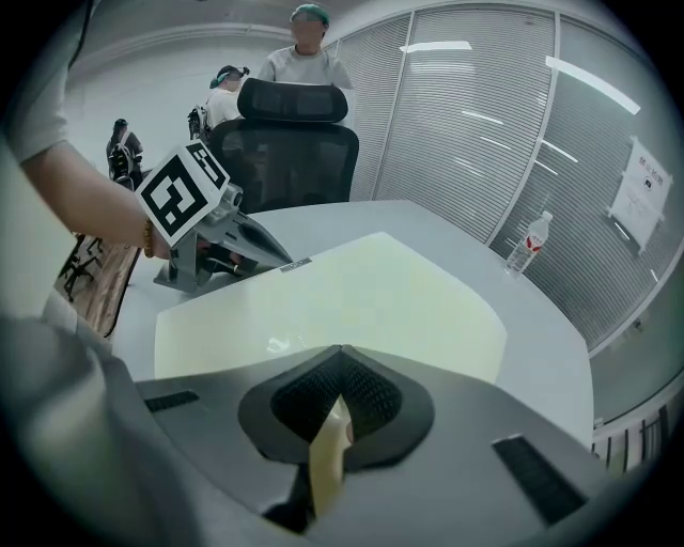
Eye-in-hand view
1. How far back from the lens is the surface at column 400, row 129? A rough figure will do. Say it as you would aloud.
nine hundred eighty-one millimetres
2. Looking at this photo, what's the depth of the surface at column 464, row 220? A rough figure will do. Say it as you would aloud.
eight hundred ninety-two millimetres
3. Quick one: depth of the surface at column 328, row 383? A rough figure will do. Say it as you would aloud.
eighty-six millimetres
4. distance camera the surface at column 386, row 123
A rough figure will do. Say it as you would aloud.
one thousand thirty-one millimetres
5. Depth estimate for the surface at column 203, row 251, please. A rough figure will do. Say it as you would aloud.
one hundred forty-six millimetres
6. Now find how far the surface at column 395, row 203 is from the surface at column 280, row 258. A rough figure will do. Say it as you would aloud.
five hundred seventy-seven millimetres
